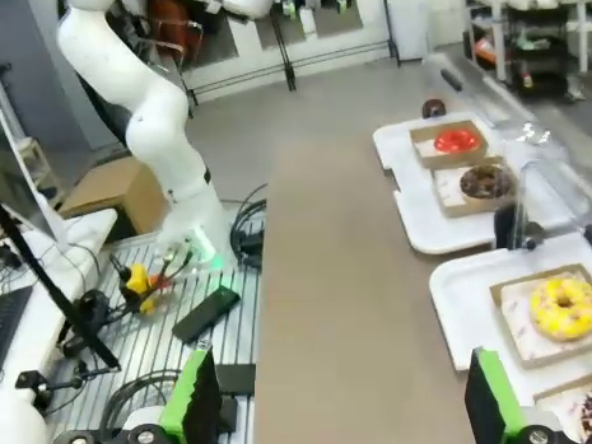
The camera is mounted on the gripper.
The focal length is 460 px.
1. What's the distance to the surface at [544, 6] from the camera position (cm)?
I'd say 270.3cm.
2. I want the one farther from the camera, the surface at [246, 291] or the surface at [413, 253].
That would be the surface at [246, 291].
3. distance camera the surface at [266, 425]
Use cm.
53.4cm from the camera.
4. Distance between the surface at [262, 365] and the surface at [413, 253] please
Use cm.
Around 29.3cm.
